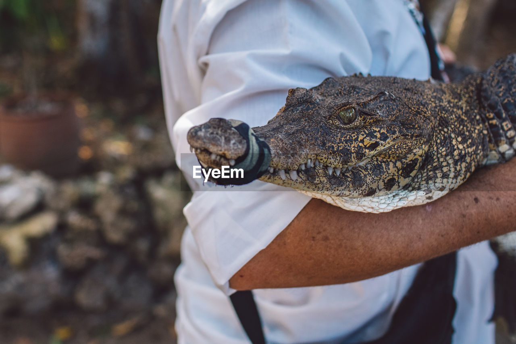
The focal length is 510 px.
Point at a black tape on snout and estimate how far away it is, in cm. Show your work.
Location: (249, 158)
Edge pixels: (239, 184), (257, 136)
Span in pixels = √((257 − 239)² + (184 − 136)²) = 51 px
Actual span ≈ 6.0 cm
Depth = focal length × actual span ÷ span in pixels = 510 × 6.0 ÷ 51 = 60.0 cm
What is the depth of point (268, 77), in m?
0.810
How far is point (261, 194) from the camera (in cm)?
80.9
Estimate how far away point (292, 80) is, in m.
0.836
